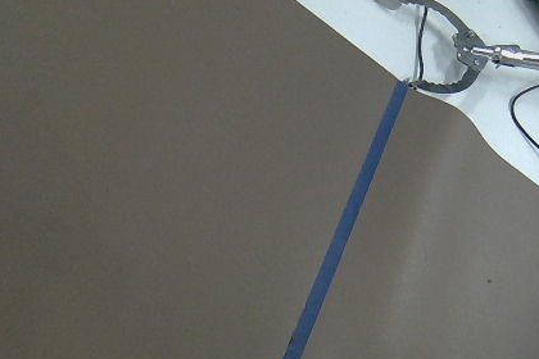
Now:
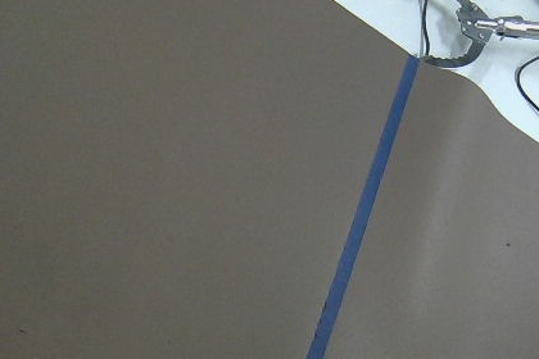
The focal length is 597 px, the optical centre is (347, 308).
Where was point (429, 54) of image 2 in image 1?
[422, 78]
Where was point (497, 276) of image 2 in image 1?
[475, 313]
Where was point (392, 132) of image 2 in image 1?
[374, 159]
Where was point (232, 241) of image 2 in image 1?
[197, 267]
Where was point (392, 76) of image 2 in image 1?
[379, 101]
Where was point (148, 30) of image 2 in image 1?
[123, 41]
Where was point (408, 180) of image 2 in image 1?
[389, 209]
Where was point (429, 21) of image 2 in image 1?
[424, 44]
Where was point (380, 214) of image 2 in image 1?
[357, 244]
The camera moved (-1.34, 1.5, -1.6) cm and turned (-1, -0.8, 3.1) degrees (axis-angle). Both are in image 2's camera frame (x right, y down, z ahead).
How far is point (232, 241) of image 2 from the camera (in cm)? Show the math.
In image 1: (197, 267)
Lens distortion: small
Without the rotation = (197, 267) rotated by (1, 0.8, -3.1) degrees = (203, 265)
Disparity in x = 203 - 232 = -29 px
Pixels from centre = 203 - 347 = -144 px
Depth = (focal length · move right - pixels from centre · move ahead) / disparity = (597 · (-1.34) - (-144) · (-1.6)) / (-29) = (-799.98 - 230.4) / (-29) = -1030.38 / (-29) = 35.5 cm
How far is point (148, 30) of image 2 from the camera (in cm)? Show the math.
In image 1: (123, 41)
Lens distortion: small
Without the rotation = (123, 41) rotated by (1, 0.8, -3.1) degrees = (116, 42)
Disparity in x = 116 - 148 = -32 px
Pixels from centre = 116 - 347 = -231 px
Depth = (focal length · move right - pixels from centre · move ahead) / disparity = (597 · (-1.34) - (-231) · (-1.6)) / (-32) = (-799.98 - 369.6) / (-32) = -1169.58 / (-32) = 36.5 cm
